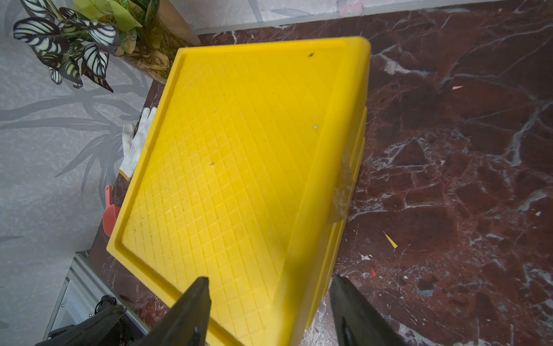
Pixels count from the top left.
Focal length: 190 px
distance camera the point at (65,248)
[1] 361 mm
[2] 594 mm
[2]
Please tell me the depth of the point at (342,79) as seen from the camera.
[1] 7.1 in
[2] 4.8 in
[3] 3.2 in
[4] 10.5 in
[2]
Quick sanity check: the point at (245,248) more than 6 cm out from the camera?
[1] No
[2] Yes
[2]
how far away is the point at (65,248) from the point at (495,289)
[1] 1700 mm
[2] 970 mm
[2]
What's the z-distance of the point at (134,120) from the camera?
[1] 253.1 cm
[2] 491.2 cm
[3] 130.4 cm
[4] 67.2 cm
[4]
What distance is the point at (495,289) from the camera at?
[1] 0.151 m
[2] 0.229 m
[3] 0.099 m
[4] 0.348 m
[2]
